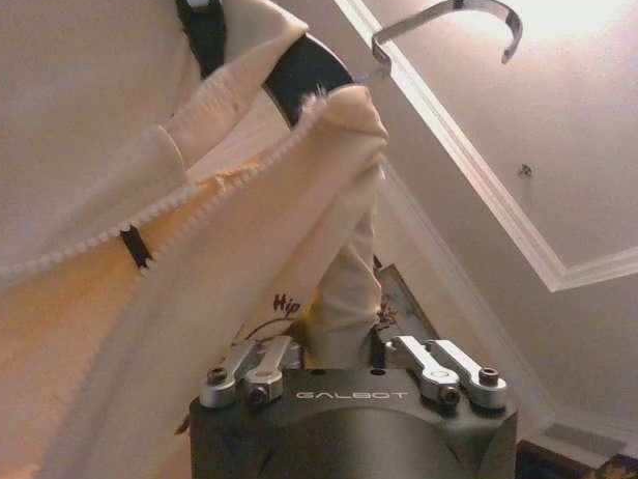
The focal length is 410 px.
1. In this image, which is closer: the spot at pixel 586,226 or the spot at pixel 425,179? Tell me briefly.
Pretty sure it's the spot at pixel 586,226.
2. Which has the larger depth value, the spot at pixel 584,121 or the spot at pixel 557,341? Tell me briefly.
The spot at pixel 557,341, it's more distant.
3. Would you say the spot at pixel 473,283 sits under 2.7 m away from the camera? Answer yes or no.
no
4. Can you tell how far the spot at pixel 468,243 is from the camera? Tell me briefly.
3.25 m or so.
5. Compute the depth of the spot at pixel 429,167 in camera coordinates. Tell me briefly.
The depth is 3.18 m.
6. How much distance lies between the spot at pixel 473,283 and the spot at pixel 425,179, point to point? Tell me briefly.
Approximately 1.00 m.
